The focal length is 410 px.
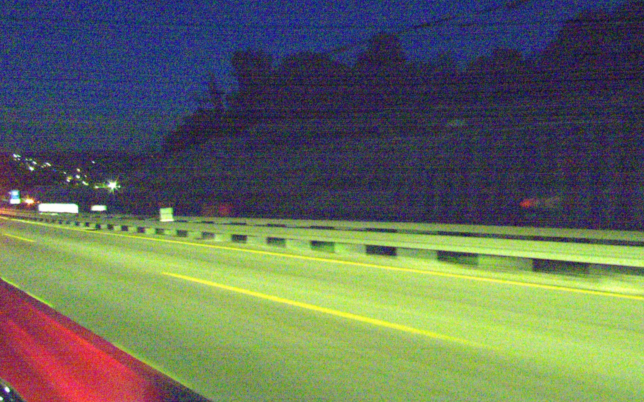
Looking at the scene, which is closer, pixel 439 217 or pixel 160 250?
pixel 160 250

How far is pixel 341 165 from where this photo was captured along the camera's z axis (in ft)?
229

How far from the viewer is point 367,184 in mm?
64381

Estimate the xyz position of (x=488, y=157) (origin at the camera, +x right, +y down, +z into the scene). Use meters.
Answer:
(21.60, -5.49, 52.02)

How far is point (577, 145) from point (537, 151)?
403 cm

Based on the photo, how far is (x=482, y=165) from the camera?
172ft

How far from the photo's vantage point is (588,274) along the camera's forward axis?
7448 mm

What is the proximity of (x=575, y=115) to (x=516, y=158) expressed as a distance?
18.3 meters

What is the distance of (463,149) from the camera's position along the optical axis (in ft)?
179

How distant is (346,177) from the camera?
68.0 metres

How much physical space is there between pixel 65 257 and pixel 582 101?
69010 mm

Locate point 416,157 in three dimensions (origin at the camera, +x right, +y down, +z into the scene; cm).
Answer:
(1397, -625, 5927)

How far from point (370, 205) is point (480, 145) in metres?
18.5

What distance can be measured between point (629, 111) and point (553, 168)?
1871 centimetres

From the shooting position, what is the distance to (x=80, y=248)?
14.1 m

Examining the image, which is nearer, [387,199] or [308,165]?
[387,199]

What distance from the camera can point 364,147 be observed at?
6582cm

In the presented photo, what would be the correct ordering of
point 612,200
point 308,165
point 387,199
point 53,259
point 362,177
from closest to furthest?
point 53,259, point 612,200, point 387,199, point 362,177, point 308,165

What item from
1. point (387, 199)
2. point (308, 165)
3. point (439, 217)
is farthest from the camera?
point (308, 165)

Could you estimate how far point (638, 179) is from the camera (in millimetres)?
40672

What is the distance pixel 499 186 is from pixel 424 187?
410 inches

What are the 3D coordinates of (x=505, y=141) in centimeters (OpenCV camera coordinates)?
(2324, -733, 5087)

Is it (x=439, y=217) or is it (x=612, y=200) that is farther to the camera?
(x=439, y=217)
